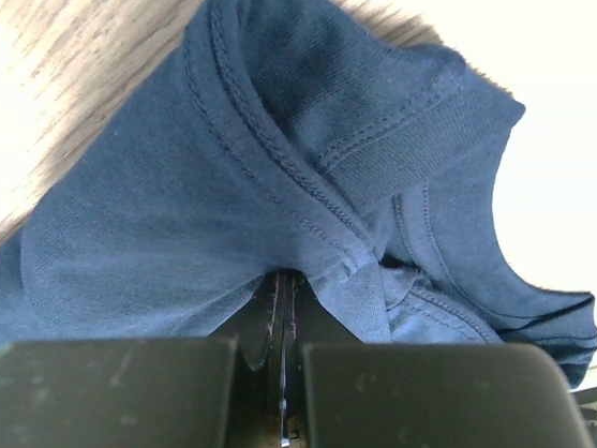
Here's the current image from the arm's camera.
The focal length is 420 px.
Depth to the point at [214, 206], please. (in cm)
10.7
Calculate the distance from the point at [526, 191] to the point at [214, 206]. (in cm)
10.2
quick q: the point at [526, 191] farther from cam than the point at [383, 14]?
Yes.
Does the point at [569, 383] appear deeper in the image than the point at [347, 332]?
Yes.
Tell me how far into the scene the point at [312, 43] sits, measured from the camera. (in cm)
9.1
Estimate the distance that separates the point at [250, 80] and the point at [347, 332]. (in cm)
5.7
